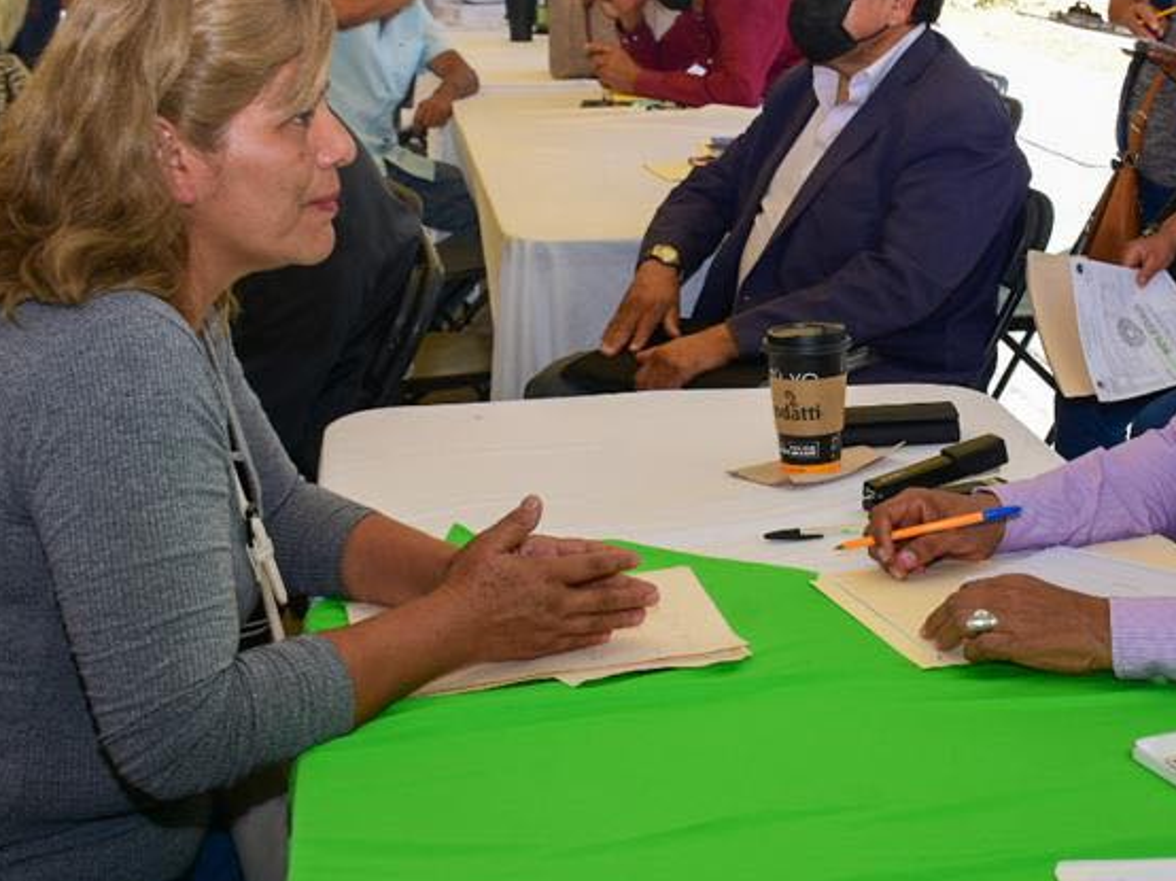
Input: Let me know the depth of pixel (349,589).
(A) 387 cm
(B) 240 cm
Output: (B) 240 cm
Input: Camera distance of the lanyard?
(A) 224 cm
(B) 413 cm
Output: (A) 224 cm
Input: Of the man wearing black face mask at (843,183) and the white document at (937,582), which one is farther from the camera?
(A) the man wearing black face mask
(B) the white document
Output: (A) the man wearing black face mask
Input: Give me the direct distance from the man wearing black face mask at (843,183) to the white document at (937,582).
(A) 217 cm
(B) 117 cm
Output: (B) 117 cm
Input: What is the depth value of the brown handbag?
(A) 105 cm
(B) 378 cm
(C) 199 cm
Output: (B) 378 cm
